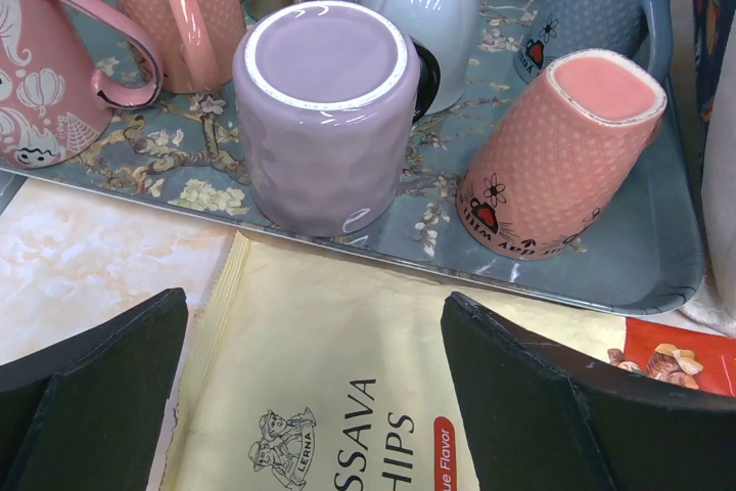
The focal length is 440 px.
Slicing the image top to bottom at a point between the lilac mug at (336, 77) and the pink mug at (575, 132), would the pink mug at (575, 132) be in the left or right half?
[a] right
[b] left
[a]
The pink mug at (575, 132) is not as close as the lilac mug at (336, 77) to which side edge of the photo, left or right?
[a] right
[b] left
[b]
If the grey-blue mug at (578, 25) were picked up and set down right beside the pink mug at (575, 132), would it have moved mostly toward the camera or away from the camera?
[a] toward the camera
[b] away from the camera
[a]
